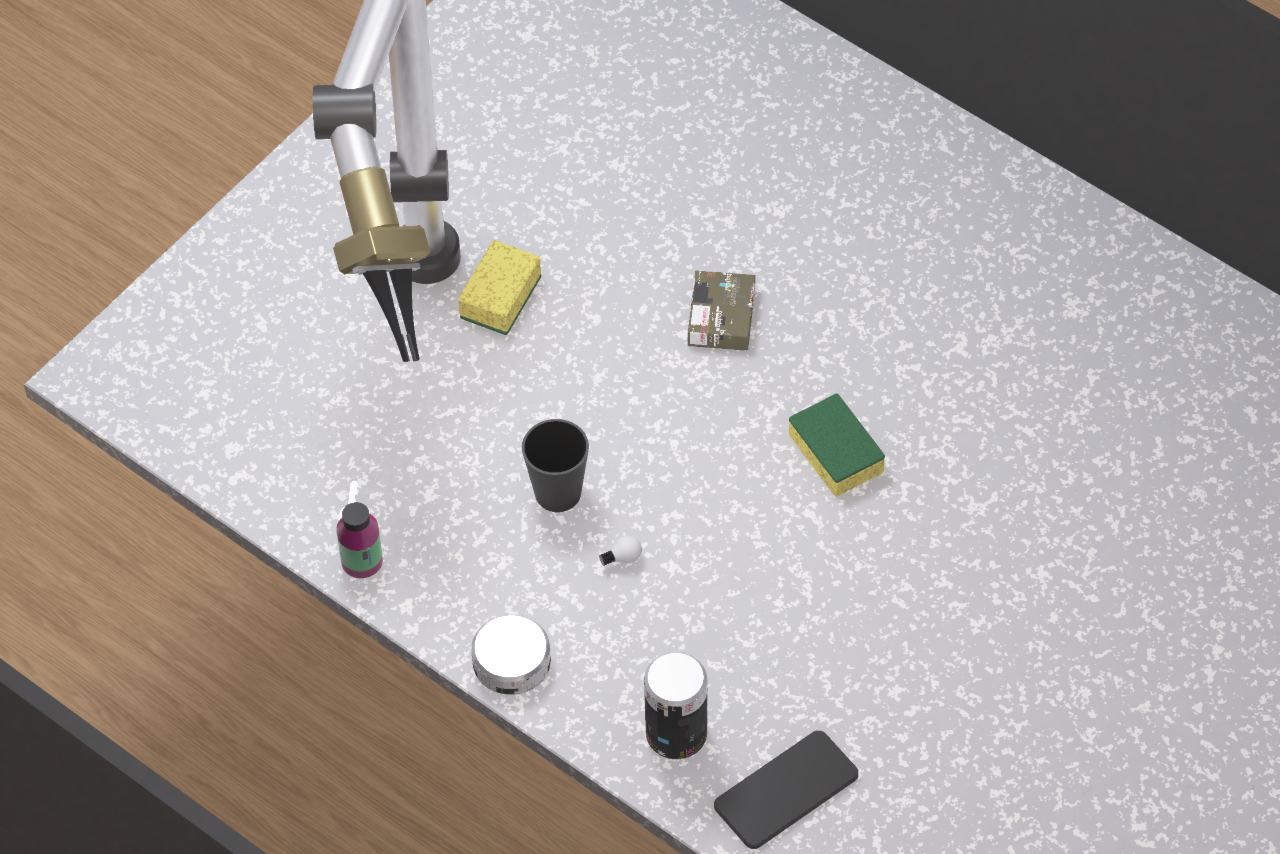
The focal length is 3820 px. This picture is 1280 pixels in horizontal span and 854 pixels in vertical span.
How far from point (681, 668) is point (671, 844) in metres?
0.195

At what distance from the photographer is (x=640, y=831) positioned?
4848 mm

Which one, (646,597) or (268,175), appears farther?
(268,175)

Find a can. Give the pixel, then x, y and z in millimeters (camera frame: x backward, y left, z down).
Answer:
[675, 705], at (-3981, -37, 290)

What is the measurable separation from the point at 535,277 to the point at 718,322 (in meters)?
0.223

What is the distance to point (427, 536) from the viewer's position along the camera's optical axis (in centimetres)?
424.3

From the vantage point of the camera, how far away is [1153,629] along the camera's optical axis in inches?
163.84

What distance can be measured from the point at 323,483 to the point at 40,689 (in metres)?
0.516

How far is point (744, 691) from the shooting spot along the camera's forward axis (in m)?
4.126

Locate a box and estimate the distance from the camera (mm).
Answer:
(721,310), 4375 mm

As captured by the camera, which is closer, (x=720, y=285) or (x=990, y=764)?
(x=990, y=764)

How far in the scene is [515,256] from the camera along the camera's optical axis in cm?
440.8

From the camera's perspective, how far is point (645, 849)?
4.834m

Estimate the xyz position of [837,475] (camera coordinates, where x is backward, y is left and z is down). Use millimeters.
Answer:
(-4239, -219, 54)

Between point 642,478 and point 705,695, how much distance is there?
1.184ft

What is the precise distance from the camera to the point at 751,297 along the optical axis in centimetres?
438.5

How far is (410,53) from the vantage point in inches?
163.96

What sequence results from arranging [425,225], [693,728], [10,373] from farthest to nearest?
[10,373] → [425,225] → [693,728]

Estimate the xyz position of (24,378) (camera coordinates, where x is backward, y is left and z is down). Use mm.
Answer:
(-5254, 846, -67)
